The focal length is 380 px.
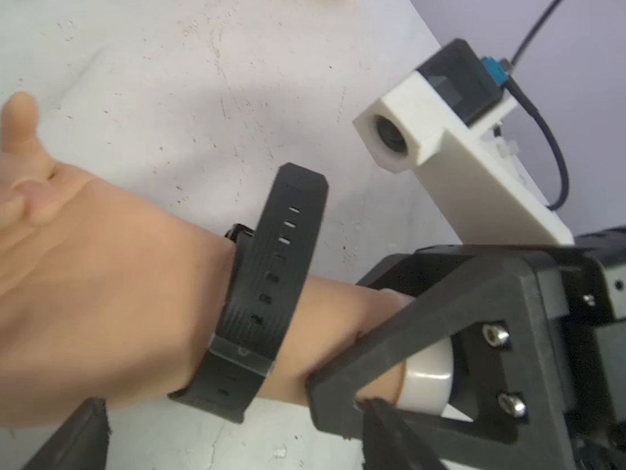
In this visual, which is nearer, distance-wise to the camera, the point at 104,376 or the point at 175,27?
the point at 104,376

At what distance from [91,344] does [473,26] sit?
0.723 m

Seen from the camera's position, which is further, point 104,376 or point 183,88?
point 183,88

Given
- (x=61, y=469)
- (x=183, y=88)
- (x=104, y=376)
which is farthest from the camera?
(x=183, y=88)

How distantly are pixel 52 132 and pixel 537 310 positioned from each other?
21.0cm

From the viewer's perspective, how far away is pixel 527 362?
136 mm

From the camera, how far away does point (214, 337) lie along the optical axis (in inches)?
4.60

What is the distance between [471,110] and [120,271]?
0.480ft

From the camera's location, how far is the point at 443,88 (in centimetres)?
16.1

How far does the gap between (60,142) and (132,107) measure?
0.160ft

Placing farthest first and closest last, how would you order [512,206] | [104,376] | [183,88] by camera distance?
[183,88]
[512,206]
[104,376]

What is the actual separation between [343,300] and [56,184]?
0.115 metres

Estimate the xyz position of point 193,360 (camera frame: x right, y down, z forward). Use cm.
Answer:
(-4.1, 4.0, 12.6)

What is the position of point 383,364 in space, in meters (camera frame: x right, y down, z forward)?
(0.022, 0.040, 0.136)

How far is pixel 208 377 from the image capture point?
0.403ft

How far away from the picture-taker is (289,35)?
0.345m

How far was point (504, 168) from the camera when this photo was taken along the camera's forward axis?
0.530 ft

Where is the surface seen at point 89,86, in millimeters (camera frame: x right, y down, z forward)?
(-124, -77, 186)

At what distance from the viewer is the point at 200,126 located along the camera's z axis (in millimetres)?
231

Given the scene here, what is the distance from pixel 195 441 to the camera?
0.538ft

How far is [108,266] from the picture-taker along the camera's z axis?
4.68 inches

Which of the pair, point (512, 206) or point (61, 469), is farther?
point (512, 206)

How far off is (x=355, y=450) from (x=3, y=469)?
167mm
